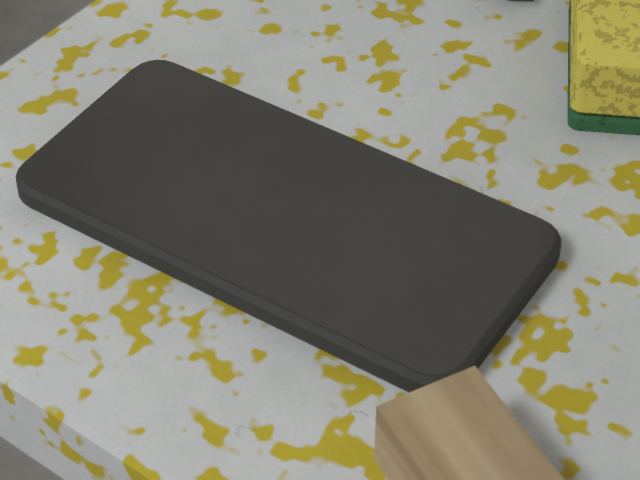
Operator: What's the range from the camera to the phone @ column 294, row 223? Use a full sentence.
Robot: Along the camera's viewing axis, the phone @ column 294, row 223 is 17 inches out.
Operator: How far does the camera sit from the surface at column 173, row 432? Use a full sentence.
Robot: From where the picture was taken, the surface at column 173, row 432 is about 16 inches away.
Operator: From where the camera is, is the surface at column 13, row 360 the more distant one compared to the surface at column 415, row 17?
Robot: no
Operator: What distance separates the surface at column 386, row 325 from the camera? Use a full sentence.
Robot: Relative to the camera, the surface at column 386, row 325 sits at a depth of 16 inches.
Operator: In three-dimensional space, how far apart are the surface at column 415, row 17 and the phone @ column 294, row 223? Reply in plain English.
Robot: Straight-line distance, the surface at column 415, row 17 to the phone @ column 294, row 223: 4 inches.
Operator: what depth is the surface at column 91, row 167 at
Use a full sentence.
Robot: In camera coordinates, the surface at column 91, row 167 has a depth of 18 inches.
